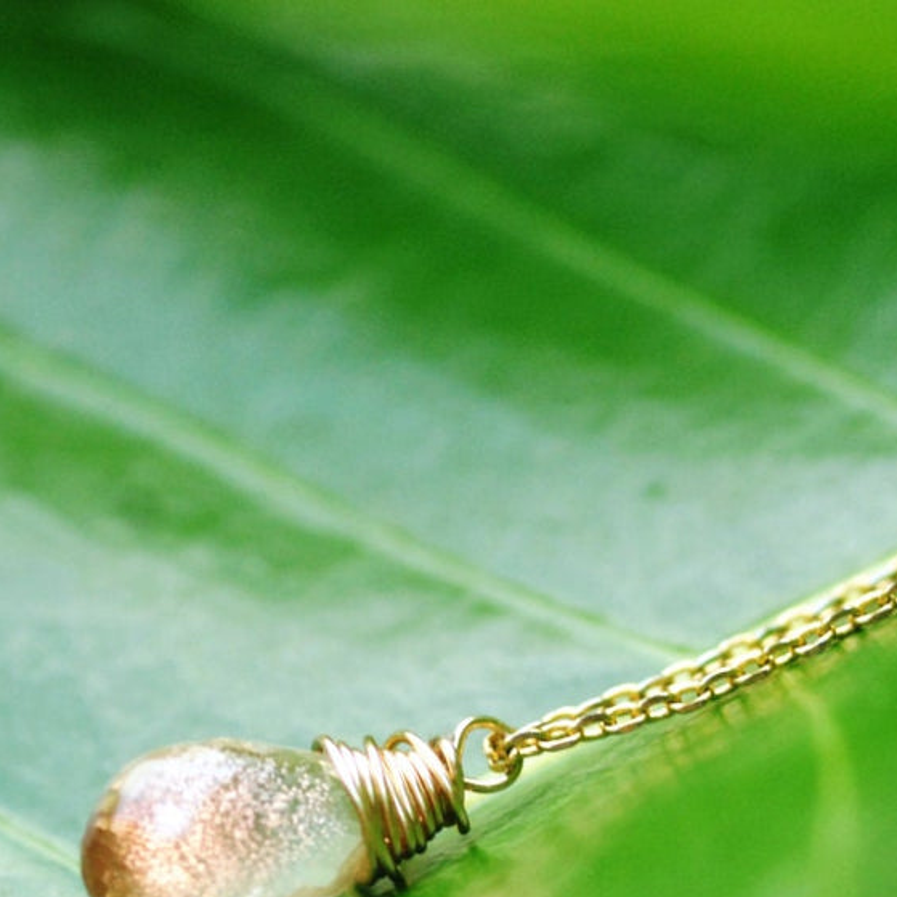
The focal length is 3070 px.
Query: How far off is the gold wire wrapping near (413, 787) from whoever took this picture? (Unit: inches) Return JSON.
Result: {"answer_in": 4.1}
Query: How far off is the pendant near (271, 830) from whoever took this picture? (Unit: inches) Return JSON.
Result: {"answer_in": 4.0}
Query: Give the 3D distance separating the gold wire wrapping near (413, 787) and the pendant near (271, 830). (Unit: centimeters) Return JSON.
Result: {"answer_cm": 0.5}
